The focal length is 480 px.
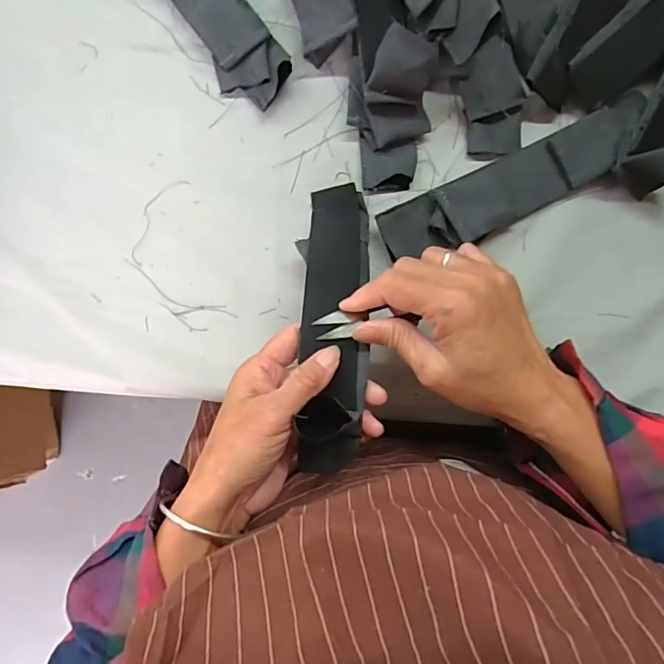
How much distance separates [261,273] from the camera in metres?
0.385

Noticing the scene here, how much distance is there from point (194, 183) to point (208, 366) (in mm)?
149

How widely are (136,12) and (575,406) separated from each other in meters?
0.448

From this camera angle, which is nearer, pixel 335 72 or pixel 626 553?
pixel 626 553

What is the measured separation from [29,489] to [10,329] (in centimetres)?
92.7

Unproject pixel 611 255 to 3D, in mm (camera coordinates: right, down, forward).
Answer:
(220, -60, 380)

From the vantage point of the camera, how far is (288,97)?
1.293 ft

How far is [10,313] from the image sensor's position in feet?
1.265

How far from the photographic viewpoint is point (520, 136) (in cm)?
38.3

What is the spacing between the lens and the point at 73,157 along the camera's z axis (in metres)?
0.395

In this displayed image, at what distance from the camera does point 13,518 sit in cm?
110.5

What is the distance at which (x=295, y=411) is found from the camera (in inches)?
11.18

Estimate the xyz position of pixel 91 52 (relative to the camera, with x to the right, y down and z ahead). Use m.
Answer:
(-0.200, -0.232, 0.401)

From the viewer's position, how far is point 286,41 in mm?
392

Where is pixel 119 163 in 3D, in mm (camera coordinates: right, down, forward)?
(-174, -138, 393)

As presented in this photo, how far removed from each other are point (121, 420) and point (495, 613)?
3.737ft

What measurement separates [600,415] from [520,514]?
0.277ft

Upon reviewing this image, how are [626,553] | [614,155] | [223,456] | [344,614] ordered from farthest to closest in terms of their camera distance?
[614,155]
[223,456]
[626,553]
[344,614]

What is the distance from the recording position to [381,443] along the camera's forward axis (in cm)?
38.9

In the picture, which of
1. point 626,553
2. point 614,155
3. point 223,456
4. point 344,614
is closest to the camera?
point 344,614

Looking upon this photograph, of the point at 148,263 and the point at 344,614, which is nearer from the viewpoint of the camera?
the point at 344,614

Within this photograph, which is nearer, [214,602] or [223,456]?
[214,602]

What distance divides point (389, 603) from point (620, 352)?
0.942 feet
